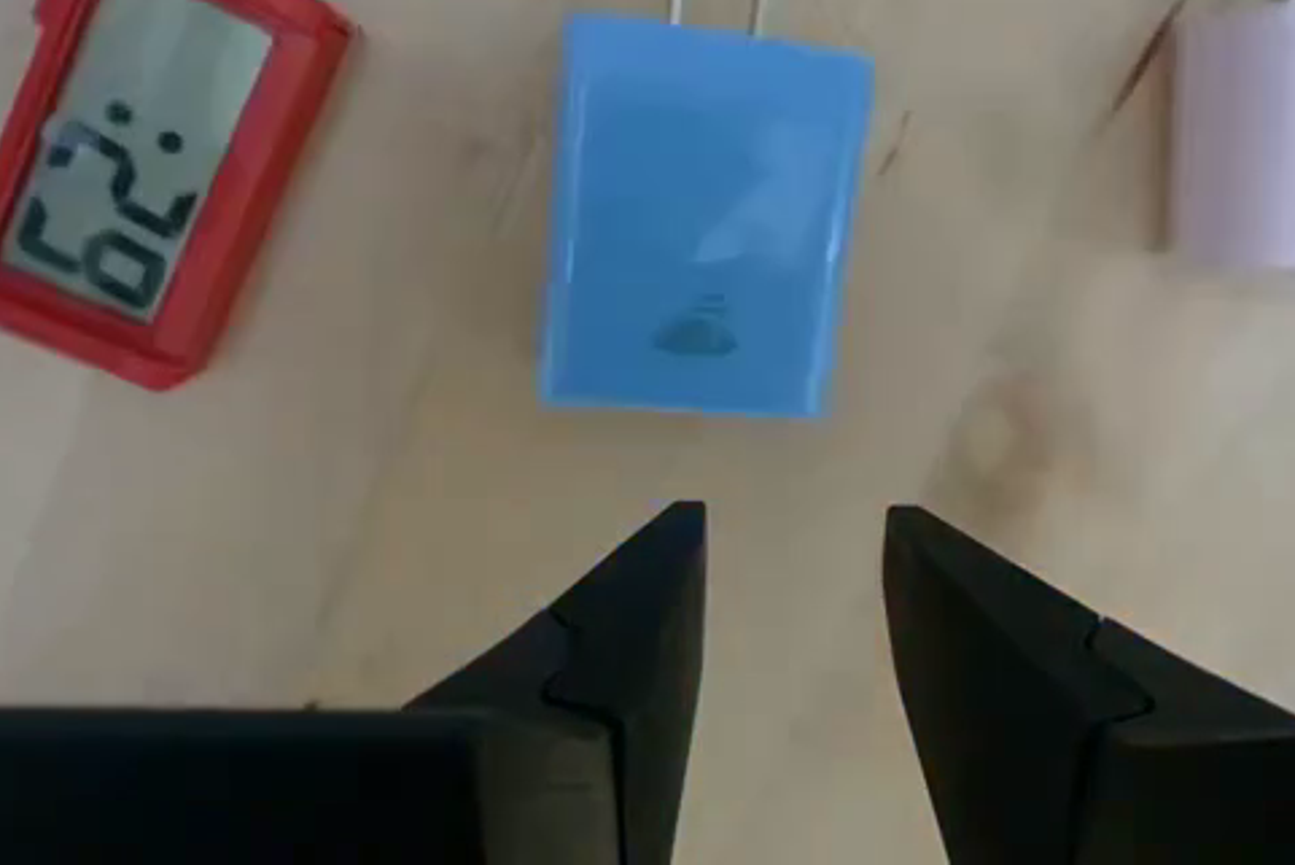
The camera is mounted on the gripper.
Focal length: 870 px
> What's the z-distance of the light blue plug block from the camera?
about 12.2 cm
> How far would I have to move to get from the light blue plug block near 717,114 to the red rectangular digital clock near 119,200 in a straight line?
about 8.6 cm
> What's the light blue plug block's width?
about 4.3 cm
